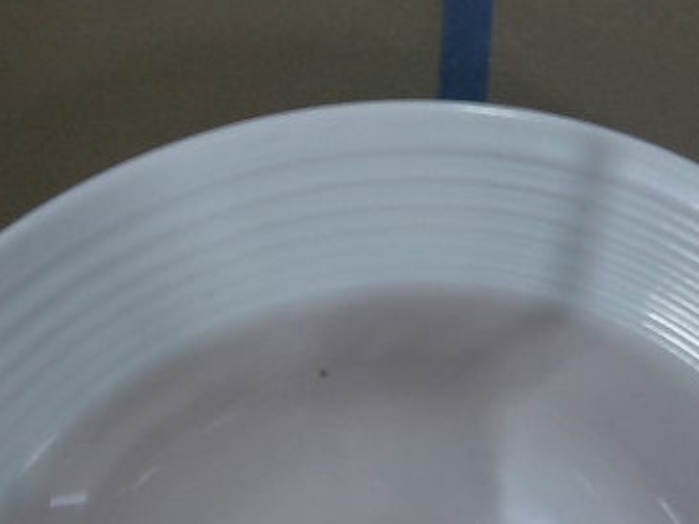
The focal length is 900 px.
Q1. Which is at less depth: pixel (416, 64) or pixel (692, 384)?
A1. pixel (692, 384)

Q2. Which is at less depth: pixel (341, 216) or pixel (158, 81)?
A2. pixel (341, 216)

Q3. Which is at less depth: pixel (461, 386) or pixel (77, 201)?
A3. pixel (77, 201)

